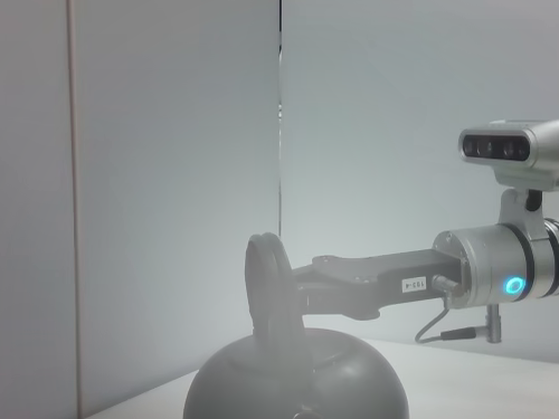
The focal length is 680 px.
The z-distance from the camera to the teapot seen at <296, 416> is 14.7 inches.
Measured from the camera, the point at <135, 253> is 27.5 inches away.
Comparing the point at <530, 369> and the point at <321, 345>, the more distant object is the point at <530, 369>.
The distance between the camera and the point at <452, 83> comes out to 33.8 inches.
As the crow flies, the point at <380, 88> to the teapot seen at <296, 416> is 23.9 inches.
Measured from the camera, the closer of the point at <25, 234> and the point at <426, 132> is the point at <25, 234>.
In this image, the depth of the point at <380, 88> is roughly 35.5 inches.
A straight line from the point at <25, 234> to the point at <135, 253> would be 5.7 inches long.
